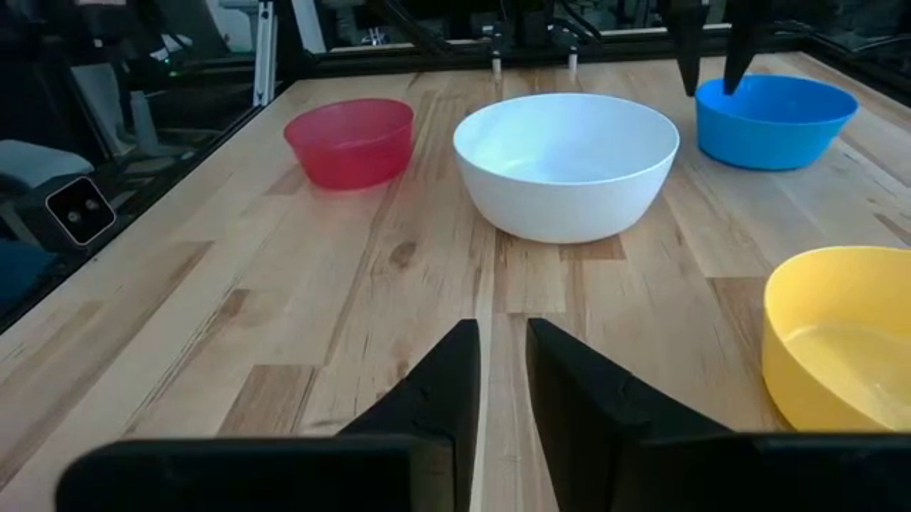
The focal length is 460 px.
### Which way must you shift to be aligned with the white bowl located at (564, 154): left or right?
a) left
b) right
b

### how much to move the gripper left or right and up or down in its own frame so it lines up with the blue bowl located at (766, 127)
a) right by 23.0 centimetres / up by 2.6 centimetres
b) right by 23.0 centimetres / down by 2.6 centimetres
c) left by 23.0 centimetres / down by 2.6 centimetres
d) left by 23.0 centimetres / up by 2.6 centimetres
a

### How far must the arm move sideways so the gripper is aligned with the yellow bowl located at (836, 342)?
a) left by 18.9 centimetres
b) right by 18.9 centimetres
b

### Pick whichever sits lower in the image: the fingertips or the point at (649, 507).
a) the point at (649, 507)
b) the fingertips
a

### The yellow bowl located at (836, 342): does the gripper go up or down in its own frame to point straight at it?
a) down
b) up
a

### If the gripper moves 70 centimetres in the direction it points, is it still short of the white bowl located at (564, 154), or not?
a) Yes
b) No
b

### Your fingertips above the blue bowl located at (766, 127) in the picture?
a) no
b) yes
a

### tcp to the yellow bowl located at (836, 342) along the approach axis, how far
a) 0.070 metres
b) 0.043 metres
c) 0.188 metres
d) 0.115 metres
d

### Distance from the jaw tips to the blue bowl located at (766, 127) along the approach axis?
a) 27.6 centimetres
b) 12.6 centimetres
a

